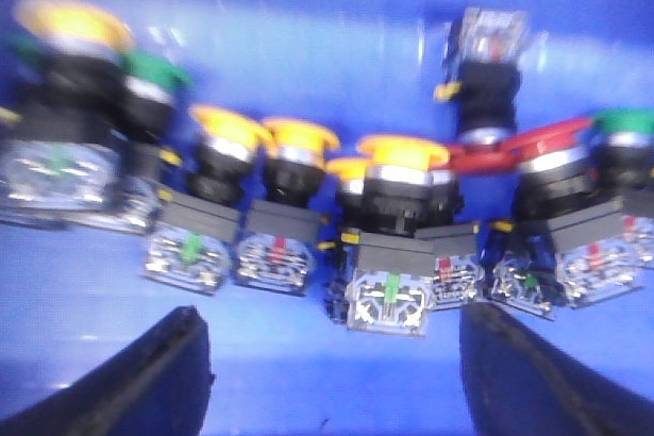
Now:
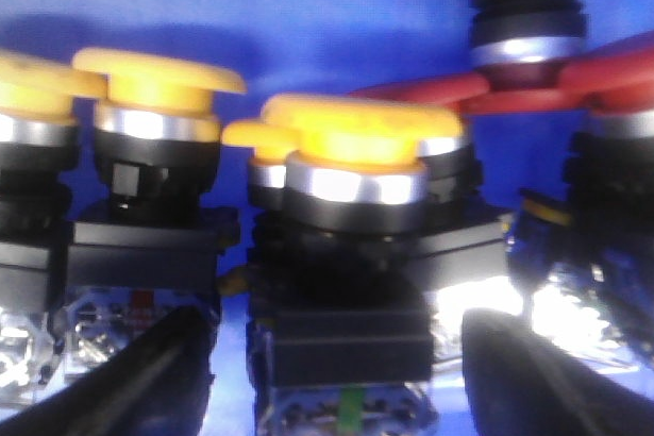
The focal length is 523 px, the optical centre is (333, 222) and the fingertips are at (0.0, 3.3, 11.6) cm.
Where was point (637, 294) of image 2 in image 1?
[546, 257]
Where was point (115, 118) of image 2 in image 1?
[278, 151]
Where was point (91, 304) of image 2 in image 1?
[254, 243]
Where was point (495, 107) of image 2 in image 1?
[468, 164]
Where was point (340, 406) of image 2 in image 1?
[389, 282]
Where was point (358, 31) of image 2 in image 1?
[397, 127]
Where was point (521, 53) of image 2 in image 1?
[482, 137]
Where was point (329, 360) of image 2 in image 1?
[385, 256]
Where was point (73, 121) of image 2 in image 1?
[255, 152]
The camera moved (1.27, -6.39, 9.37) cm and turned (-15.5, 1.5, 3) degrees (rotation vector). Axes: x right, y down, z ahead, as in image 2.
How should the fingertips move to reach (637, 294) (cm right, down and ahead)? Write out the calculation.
Match in image 1: (546, 257)
Lens distortion: small
Without the rotation = (546, 257) rotated by (15.5, -1.5, -3) degrees = (532, 103)
Disparity in y = 103 - 294 = -191 px
Pixels from centre = 103 - 222 = -119 px
Depth = (focal length * move down - pixels from centre * move ahead) / disparity = (523 * (-6.39) - (-119) * 9.37) / (-191) = (-3341.97 - (-1115.03)) / (-191) = -2226.94 / (-191) = 11.7 cm
Right of the camera = (x - centre x) * depth / focal length = (637 - 333) * 11.7 / 523 = 6.8 cm
Down from the camera = (y - centre y) * depth / focal length = (294 - 222) * 11.7 / 523 = 1.6 cm
Offset = (right, down, depth) - fingertips = (6.8, 1.6, 11.7) - (0.0, 3.3, 11.6) = (6.8, -1.7, 0.1) cm
Is that point where the fingertips would close? no
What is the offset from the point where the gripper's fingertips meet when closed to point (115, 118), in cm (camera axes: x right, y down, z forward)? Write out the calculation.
Match in image 1: (278, 151)
Lens distortion: small
Without the rotation = (278, 151) rotated by (15.5, -1.5, -3) degrees = (251, 1)
Disparity in x = 251 - 115 = 136 px
Pixels from centre = 251 - 333 = -82 px
Depth = (focal length * move right - pixels from centre * move ahead) / disparity = (523 * 1.27 - (-82) * 9.37) / 136 = (664.21 - (-768.34)) / 136 = 1432.55 / 136 = 10.5 cm
Right of the camera = (x - centre x) * depth / focal length = (115 - 333) * 10.5 / 523 = -4.4 cm
Down from the camera = (y - centre y) * depth / focal length = (118 - 222) * 10.5 / 523 = -2.1 cm
Offset = (right, down, depth) - fingertips = (-4.4, -2.1, 10.5) - (0.0, 3.3, 11.6) = (-4.4, -5.4, -1.1) cm
Is that point where the fingertips would close? no
